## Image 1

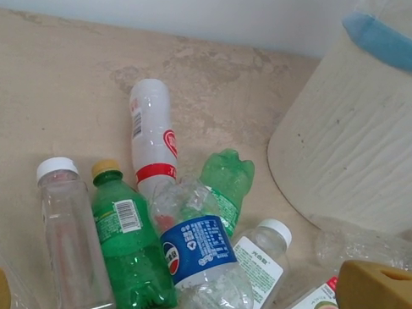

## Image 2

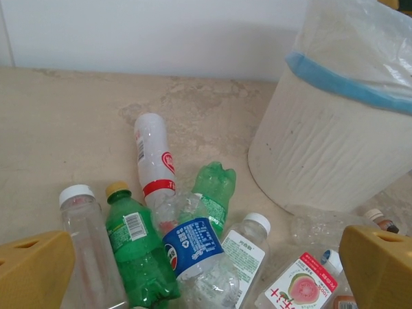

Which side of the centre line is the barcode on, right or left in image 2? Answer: Left
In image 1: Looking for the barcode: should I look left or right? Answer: Left
